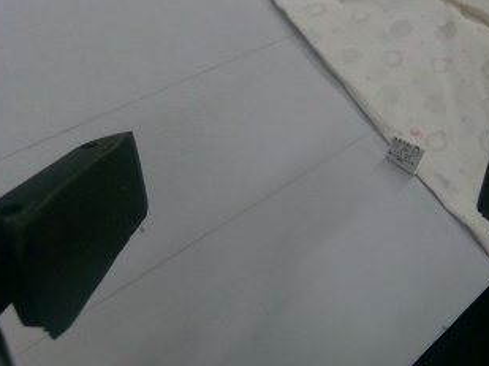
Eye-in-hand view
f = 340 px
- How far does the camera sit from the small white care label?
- Approx. 8 inches
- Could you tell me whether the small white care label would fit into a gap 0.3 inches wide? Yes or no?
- No
